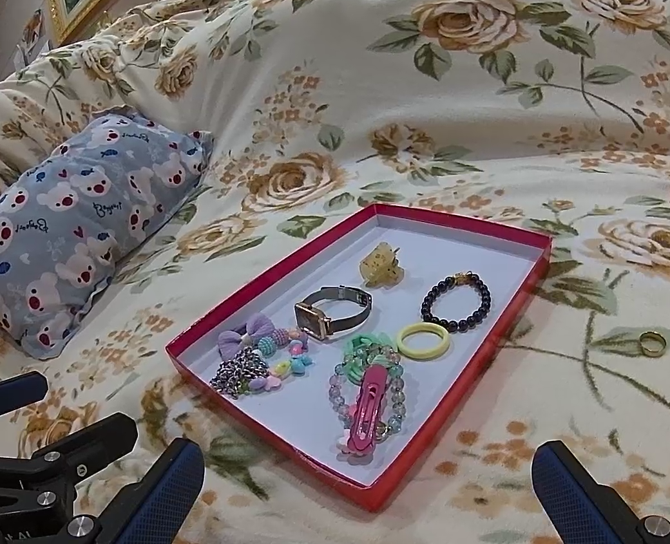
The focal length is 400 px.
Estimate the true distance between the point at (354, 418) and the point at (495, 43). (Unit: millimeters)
In the real scene, the point at (354, 418) and the point at (495, 43) are separated by 575 millimeters, point to point.
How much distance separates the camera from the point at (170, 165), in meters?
Seen from the camera, the point at (170, 165) lies at a depth of 0.727 meters.
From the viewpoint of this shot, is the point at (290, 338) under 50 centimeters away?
yep
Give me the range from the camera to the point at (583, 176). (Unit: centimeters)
Relative to the camera, the point at (583, 176) sits at a depth of 44.6 centimeters.
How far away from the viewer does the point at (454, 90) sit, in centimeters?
The depth of the point at (454, 90) is 54.6 centimeters.
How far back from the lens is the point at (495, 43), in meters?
The estimated depth of the point at (495, 43) from the camera is 0.503 meters.
